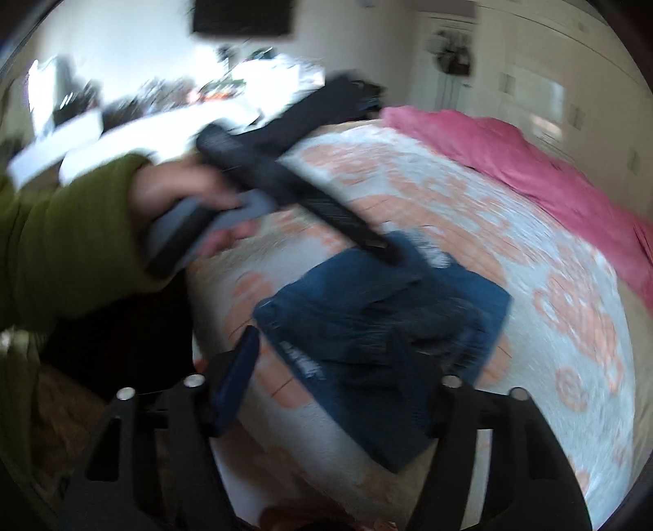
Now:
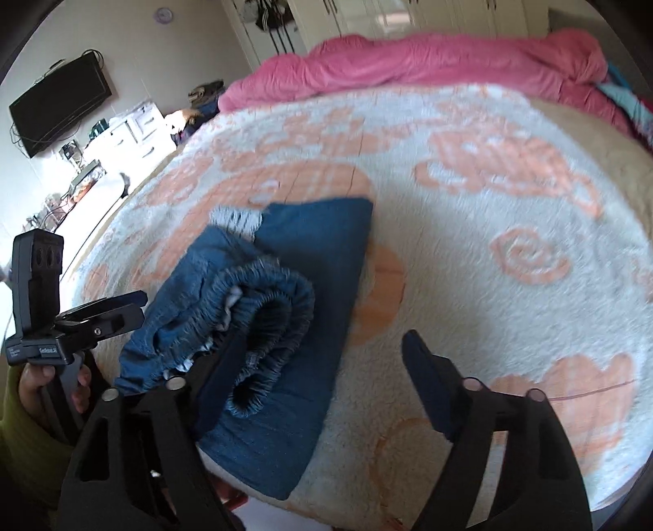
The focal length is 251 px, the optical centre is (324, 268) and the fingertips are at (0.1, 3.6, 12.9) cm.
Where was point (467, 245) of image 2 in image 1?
[545, 363]
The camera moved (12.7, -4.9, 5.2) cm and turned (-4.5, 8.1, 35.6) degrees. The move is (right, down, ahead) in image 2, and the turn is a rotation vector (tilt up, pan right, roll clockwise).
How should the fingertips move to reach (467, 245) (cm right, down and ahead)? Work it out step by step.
Same point in image 1: (545, 363)
Lens distortion: too large to triangulate
Depth by eye: about 17.4 cm
Right of the camera: about 11.3 cm
Down from the camera: about -1.8 cm
Offset = (right, down, depth) - fingertips = (11.3, -1.8, 17.4) - (0.1, 3.6, 12.9) = (11.2, -5.4, 4.5) cm
Between the fingers? no
